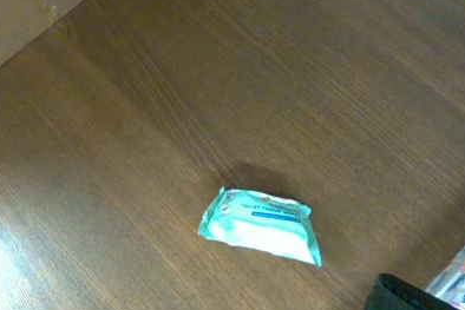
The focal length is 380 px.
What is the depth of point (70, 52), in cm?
52.9
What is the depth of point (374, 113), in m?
0.46
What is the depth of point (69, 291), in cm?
43.6
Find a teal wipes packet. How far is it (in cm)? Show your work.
Position in the image: (257, 221)
Edge pixels: (207, 209), (313, 234)
Apparent size = sqrt((313 - 207)^2 + (234 - 209)^2) = 109 px
Physical size ≈ 11.2 cm
Distance from the camera = focal length * physical size / apparent size = 380 * 11.2 / 109 = 39.0 cm
